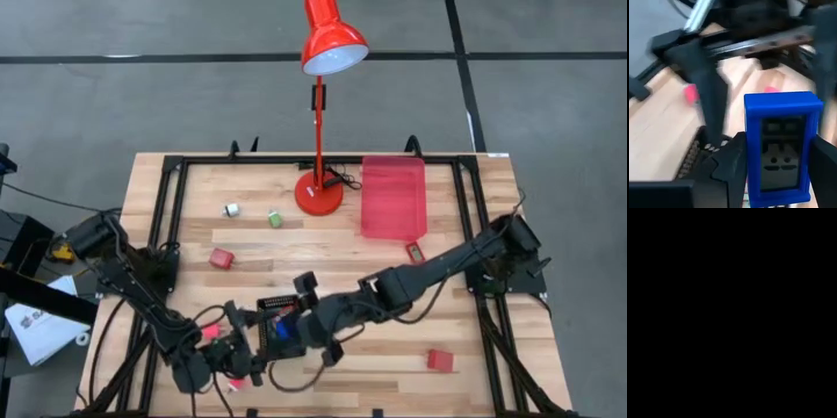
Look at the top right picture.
Operator: Roughly how far is the blue block @ (782, 146) from the surface at (784, 193) in the actual scene, in inches?
Robot: Around 1 in.
Operator: distance camera the blue block @ (782, 146)
Report lengths in inches.
Robot: The depth is 4 in.
Operator: What is the depth value of the surface at (640, 146), in inches?
Robot: I'd say 12 in.
Operator: How far off is the surface at (798, 140) from whoever took this picture, in inches?
Robot: Looks like 4 in.
